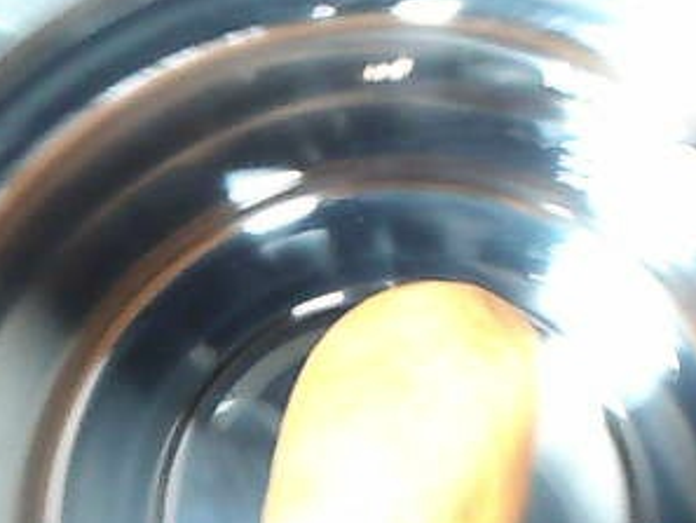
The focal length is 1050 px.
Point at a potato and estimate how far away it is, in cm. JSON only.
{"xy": [401, 472], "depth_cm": 22.3}
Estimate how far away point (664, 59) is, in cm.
20.6
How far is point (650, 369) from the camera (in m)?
0.265
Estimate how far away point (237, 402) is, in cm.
30.2
